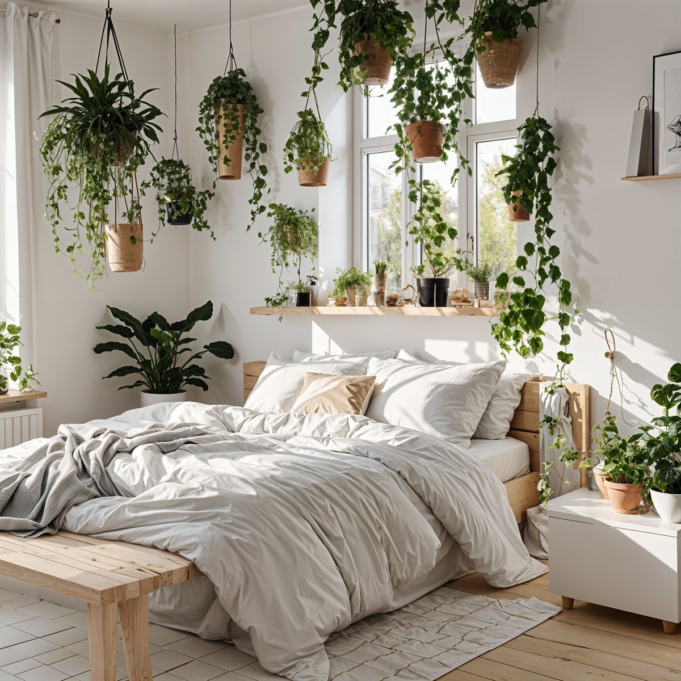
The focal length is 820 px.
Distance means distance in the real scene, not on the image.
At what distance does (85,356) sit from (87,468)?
2.31 m

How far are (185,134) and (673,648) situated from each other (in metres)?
4.56

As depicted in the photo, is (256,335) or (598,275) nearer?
(598,275)

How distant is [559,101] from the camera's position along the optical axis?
4.17 metres

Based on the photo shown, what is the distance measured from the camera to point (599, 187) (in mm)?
4047

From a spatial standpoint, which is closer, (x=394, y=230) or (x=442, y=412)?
(x=442, y=412)

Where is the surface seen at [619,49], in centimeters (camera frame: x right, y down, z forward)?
(135, -141, 396)

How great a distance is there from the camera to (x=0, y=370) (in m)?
5.06

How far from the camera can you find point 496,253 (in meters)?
4.66

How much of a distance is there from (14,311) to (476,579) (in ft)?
10.7

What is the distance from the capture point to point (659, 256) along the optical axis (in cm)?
388

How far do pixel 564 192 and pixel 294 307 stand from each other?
1851mm

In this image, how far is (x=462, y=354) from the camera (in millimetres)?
4664

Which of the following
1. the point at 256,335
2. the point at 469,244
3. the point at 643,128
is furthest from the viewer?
the point at 256,335

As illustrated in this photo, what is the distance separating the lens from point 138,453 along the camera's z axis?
341 cm

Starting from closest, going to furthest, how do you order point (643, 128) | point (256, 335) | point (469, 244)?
point (643, 128) → point (469, 244) → point (256, 335)

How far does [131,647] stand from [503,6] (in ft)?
11.3

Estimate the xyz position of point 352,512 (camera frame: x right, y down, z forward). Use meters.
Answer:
(0.05, 0.66, 3.12)

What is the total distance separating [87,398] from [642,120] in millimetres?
3847

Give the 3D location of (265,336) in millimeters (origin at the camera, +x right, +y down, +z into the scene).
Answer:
(-512, -25, 5605)

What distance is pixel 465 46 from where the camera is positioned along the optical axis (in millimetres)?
4621

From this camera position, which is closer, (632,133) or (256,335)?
(632,133)

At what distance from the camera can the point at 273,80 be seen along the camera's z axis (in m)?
5.44
